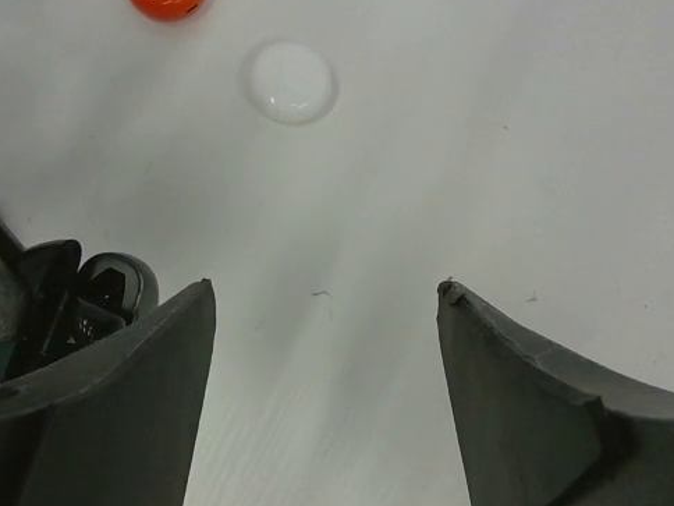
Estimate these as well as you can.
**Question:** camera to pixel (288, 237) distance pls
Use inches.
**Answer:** 12.2 in

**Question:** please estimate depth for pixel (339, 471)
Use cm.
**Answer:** 29.2 cm

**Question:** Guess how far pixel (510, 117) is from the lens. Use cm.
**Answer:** 34.0 cm

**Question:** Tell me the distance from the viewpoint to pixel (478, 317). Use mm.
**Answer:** 115 mm

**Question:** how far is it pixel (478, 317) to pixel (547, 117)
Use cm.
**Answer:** 27.1 cm

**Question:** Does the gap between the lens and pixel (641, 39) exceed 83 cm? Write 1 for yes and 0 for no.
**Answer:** 0

